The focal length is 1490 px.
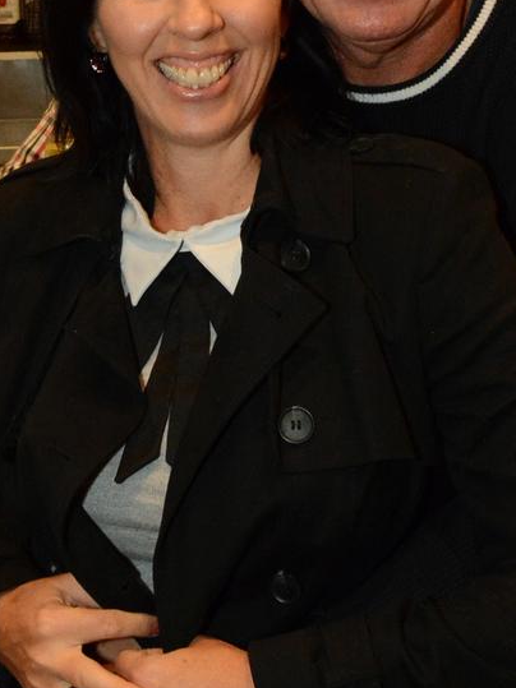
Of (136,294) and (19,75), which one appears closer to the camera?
(136,294)

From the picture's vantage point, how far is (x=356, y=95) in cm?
139

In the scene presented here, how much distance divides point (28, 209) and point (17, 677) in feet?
1.29

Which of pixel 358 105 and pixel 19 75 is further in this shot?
pixel 19 75

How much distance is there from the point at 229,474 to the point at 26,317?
0.25 m

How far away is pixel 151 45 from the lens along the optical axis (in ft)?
3.88

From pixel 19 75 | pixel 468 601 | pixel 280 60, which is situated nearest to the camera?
pixel 468 601

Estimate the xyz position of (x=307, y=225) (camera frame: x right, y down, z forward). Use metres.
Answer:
(0.04, -0.09, 1.15)

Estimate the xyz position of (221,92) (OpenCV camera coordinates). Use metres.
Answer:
(-0.03, -0.20, 1.19)

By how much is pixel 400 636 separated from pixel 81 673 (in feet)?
0.84

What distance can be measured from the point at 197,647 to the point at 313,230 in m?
0.33

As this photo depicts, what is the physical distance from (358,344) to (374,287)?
1.9 inches

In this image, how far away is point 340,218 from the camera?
1151mm

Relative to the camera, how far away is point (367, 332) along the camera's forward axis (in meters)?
1.13

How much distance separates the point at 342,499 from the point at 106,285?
0.90 ft

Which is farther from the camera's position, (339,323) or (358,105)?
(358,105)

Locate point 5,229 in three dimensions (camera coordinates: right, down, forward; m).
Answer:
(-0.22, -0.10, 1.31)

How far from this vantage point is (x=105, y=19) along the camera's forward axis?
1.21m

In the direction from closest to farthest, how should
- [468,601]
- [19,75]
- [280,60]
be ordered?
[468,601]
[280,60]
[19,75]

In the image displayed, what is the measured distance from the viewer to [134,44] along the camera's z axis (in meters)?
1.19

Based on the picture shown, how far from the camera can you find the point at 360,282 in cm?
114

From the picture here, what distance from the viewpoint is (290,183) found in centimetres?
118

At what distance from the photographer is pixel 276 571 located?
1.18m
